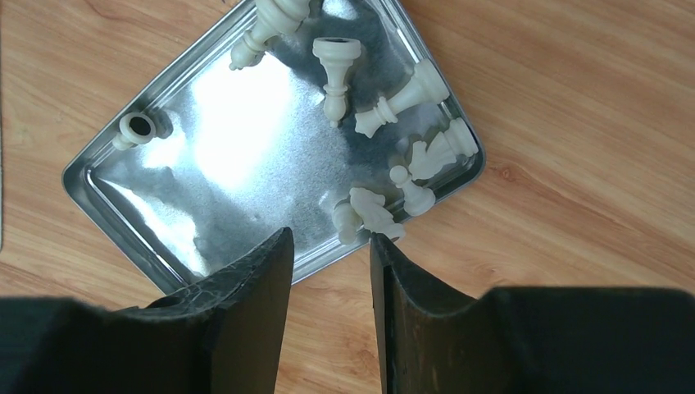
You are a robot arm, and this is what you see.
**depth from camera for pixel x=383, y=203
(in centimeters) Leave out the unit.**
17.6

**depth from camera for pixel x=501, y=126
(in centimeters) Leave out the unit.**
15.9

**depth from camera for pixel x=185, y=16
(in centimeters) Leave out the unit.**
15.7

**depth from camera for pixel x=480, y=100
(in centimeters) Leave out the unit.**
15.6

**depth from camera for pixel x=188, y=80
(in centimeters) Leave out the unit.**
16.7

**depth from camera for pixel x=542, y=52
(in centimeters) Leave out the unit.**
14.5

